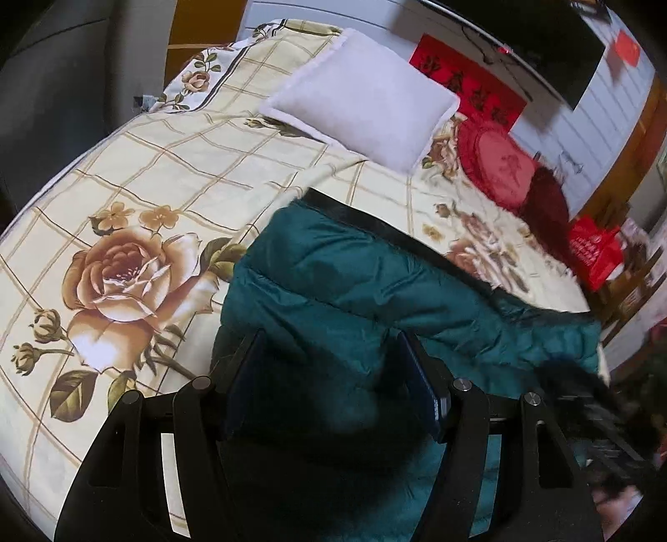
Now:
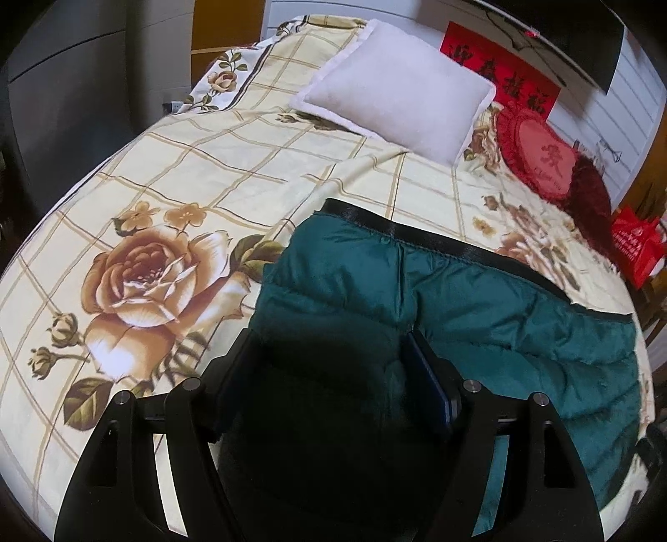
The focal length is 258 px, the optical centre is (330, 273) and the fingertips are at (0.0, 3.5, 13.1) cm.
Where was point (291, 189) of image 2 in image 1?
[255, 196]
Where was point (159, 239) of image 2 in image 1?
[134, 240]
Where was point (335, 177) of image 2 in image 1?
[296, 185]
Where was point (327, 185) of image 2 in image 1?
[288, 192]
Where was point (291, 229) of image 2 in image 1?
[255, 234]
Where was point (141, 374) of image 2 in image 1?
[124, 365]
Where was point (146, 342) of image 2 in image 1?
[127, 335]
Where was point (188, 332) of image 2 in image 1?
[166, 326]
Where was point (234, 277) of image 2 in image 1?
[206, 275]
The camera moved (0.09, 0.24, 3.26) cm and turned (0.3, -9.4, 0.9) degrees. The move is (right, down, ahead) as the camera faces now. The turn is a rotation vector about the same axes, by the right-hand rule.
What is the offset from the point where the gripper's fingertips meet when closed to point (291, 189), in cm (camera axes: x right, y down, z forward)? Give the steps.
Same point in image 1: (255, 196)
Lens distortion: too large to triangulate
Depth ~ 29.1 cm
Right of the camera ~ -4.6 cm
Down from the camera ~ -9.8 cm
From the fingertips = (right, down, depth) - fingertips = (-4.6, -9.8, 29.1) - (0.0, 3.5, 13.1) = (-4.6, -13.3, 16.0) cm
Between the fingers? no
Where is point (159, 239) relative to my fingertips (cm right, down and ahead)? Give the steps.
Same point in image 1: (134, 240)
Lens distortion: too large to triangulate
Depth ~ 22.5 cm
Right of the camera ~ -17.9 cm
Down from the camera ~ -3.5 cm
From the fingertips = (right, down, depth) - fingertips = (-17.9, -3.5, 22.5) - (0.0, 3.5, 13.1) = (-17.9, -7.0, 9.4) cm
Between the fingers? no
